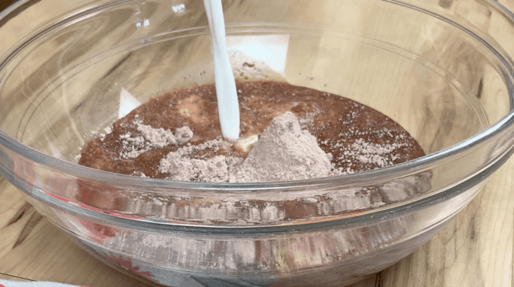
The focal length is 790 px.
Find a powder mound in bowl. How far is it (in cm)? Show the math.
Position in the image: (261, 159)
Endpoints: (159, 170), (322, 151)
Size in pixels = √((322 − 159)² + (170 − 151)²) = 164 px
Actual size ≈ 8.0 cm
Depth = focal length × actual size / size in pixels = 790 × 8.0 / 164 = 38.5 cm
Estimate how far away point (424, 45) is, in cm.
44.5
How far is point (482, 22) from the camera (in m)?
0.408
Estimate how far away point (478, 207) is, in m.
0.391
